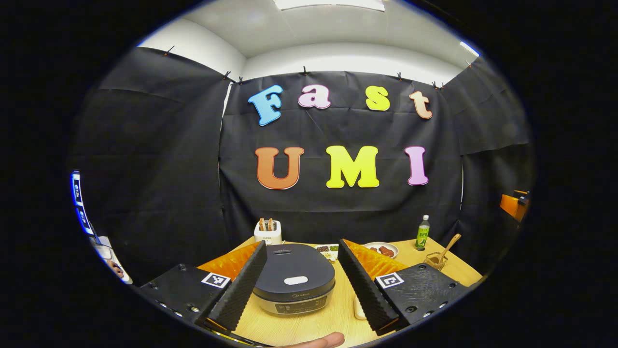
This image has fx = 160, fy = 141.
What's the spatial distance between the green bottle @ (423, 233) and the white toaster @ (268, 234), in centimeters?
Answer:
around 75.9 cm
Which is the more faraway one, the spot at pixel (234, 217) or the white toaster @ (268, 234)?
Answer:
the spot at pixel (234, 217)
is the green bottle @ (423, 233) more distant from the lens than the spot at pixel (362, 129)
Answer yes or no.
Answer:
no
